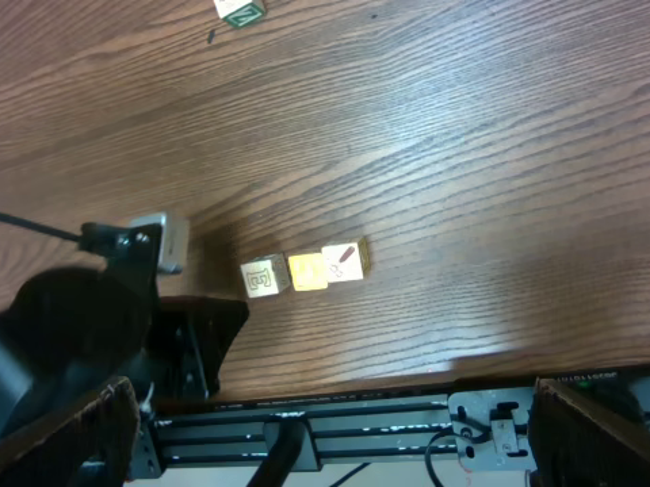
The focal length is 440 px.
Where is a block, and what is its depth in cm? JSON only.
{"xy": [263, 271], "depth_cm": 37.8}
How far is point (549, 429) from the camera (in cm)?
8.7
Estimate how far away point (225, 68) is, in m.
0.385
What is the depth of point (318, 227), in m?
0.385
